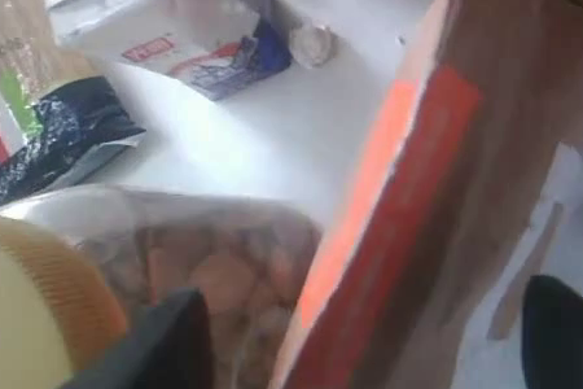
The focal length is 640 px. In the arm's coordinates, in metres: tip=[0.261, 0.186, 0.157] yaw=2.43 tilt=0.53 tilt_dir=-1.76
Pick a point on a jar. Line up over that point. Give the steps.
Jar: at (18, 320)
Where the gripper would land: (349, 346)
Offset right in the image ≈ -0.061 m
Offset up in the image ≈ 0.004 m
Image right, in the arm's axes = (cos(yaw), sin(yaw)) = (cos(2.43), sin(2.43)) = (-0.757, 0.653)
Image up, in the arm's axes = (-sin(yaw), cos(yaw)) = (-0.653, -0.757)
Move = offset right × image right + offset up × image up = -0.061 × (-0.757, 0.653) + 0.004 × (-0.653, -0.757) = (0.044, -0.043) m
Goal = tip + move = (0.261, 0.186) + (0.044, -0.043) = (0.305, 0.143) m
Length of the move = √(0.044² + (-0.043)²) = 0.062 m
Lined up before moving (within 0.02 m)? 0.062 ≥ 0.02, so no
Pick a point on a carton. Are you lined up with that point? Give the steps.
Carton: at (166, 11)
Where the gripper would land: (349, 346)
Offset right in the image ≈ -0.070 m
Offset up in the image ≈ 0.087 m
Image right, in the arm's axes = (cos(yaw), sin(yaw)) = (cos(2.43), sin(2.43)) = (-0.757, 0.653)
Image up, in the arm's axes = (-sin(yaw), cos(yaw)) = (-0.653, -0.757)
Move = offset right × image right + offset up × image up = -0.070 × (-0.757, 0.653) + 0.087 × (-0.653, -0.757) = (-0.004, -0.112) m
Goal = tip + move = (0.261, 0.186) + (-0.004, -0.112) = (0.257, 0.074) m
Length of the move = √((-0.004)² + (-0.112)²) = 0.112 m
Lined up (within 0.02 m)? 0.112 ≥ 0.02, so no
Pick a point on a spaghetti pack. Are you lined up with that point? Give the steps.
Spaghetti pack: at (5, 60)
Where the gripper would land: (349, 346)
Offset right in the image ≈ -0.197 m
Offset up in the image ≈ 0.100 m
Image right, in the arm's axes = (cos(yaw), sin(yaw)) = (cos(2.43), sin(2.43)) = (-0.757, 0.653)
Image up, in the arm's axes = (-sin(yaw), cos(yaw)) = (-0.653, -0.757)
Move = offset right × image right + offset up × image up = -0.197 × (-0.757, 0.653) + 0.100 × (-0.653, -0.757) = (0.084, -0.204) m
Goal = tip + move = (0.261, 0.186) + (0.084, -0.204) = (0.345, -0.018) m
Length of the move = √(0.084² + (-0.204)²) = 0.221 m
Lined up (within 0.02 m)? 0.221 ≥ 0.02, so no
